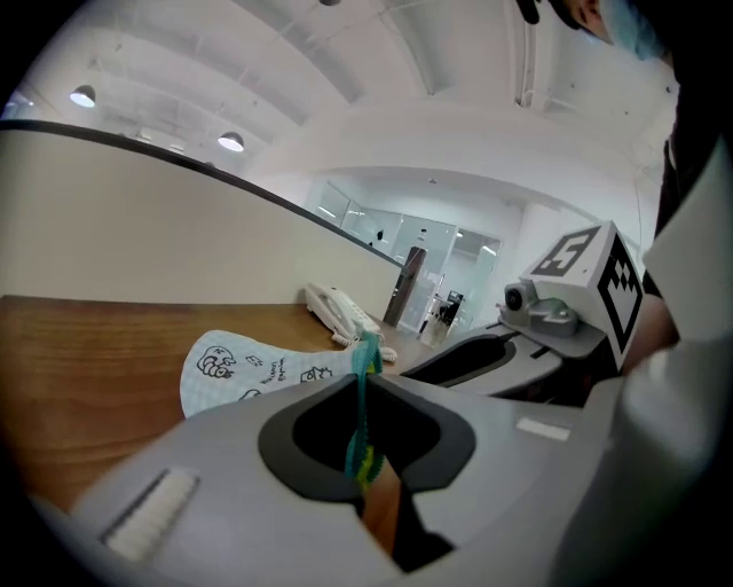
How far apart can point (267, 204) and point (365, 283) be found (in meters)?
0.575

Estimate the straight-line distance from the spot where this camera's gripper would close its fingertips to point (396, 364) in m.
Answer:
0.305

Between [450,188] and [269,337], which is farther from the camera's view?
[450,188]

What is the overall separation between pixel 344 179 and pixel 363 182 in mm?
598

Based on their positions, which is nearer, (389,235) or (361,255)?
(361,255)

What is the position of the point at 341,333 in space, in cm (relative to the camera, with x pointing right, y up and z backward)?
(-4.9, -10.0, -39.9)

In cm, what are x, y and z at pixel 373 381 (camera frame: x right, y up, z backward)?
(0.7, -5.4, -9.7)

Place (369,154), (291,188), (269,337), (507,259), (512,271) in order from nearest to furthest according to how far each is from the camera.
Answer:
(269,337) → (369,154) → (512,271) → (507,259) → (291,188)

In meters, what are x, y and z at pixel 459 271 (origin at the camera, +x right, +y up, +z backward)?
(2.237, 0.457, -3.662)

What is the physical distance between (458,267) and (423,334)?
1.737 metres

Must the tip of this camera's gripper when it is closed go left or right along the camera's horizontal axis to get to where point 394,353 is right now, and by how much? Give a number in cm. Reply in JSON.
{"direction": "right", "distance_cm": 6.7}

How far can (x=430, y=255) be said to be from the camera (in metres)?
3.503

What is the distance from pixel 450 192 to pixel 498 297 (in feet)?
7.786

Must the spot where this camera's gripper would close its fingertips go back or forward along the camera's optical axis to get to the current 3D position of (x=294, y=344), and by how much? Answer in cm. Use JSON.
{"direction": "forward", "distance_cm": 20.4}

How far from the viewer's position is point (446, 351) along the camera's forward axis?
138mm

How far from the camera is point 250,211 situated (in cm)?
31.1

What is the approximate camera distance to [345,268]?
26.10 inches

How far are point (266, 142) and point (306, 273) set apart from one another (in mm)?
5313

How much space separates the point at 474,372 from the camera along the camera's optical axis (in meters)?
0.090

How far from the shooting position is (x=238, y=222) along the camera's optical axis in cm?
30.1

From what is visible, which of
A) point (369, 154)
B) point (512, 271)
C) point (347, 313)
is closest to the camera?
point (347, 313)

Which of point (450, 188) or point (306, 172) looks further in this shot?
point (450, 188)

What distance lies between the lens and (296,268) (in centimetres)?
47.2

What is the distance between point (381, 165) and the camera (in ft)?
6.436

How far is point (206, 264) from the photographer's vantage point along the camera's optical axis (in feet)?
0.900

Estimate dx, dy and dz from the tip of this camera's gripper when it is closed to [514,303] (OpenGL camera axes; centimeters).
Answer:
(11.3, 4.4, -0.2)

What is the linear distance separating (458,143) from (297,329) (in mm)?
2438
